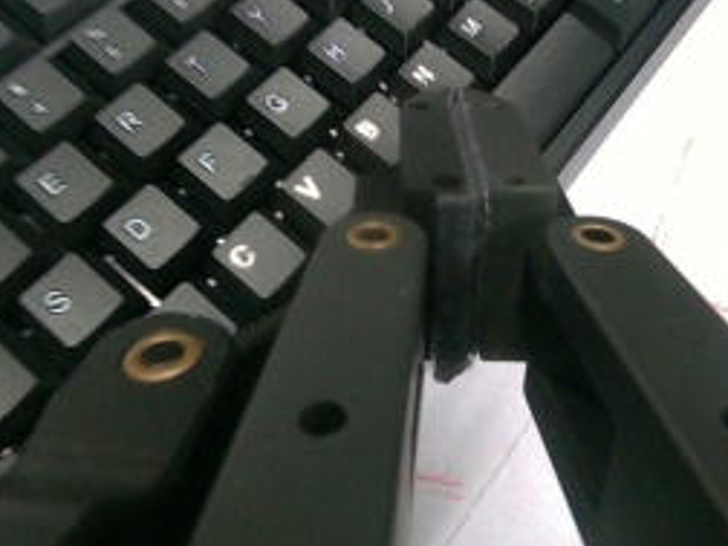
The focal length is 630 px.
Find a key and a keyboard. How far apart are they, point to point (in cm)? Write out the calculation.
Key: at (154, 238), depth ≈ 11.9 cm
Keyboard: at (82, 160), depth ≈ 12.3 cm
Difference across the image ≈ 2.2 cm
Depth difference = 12.3 − 11.9 = 0.4 cm
Straight-line distance = √(difference across the image² + depth difference²) = √(2.2² + 0.4²) = 2.2 cm
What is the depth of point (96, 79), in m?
0.134
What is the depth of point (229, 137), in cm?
12.9
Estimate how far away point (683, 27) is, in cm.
18.4
